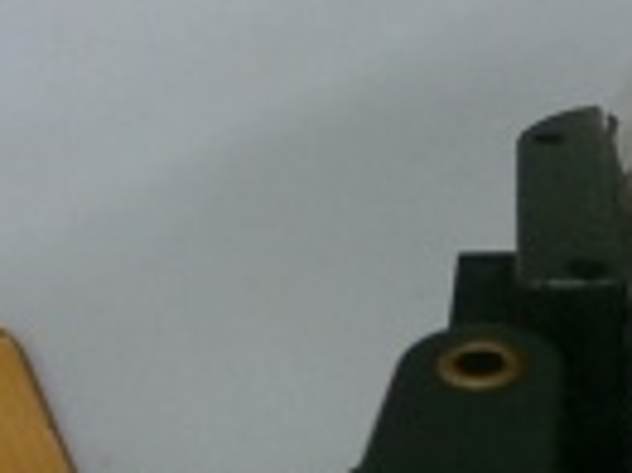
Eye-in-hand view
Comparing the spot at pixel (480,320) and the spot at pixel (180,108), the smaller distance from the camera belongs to the spot at pixel (480,320).
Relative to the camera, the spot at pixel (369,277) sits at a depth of 22.4 cm.
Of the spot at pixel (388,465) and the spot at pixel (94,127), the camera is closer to the spot at pixel (388,465).
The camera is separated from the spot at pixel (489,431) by 6.5 cm.
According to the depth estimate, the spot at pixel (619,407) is 7.7 cm from the camera.
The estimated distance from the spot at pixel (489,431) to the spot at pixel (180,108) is 19.4 cm.
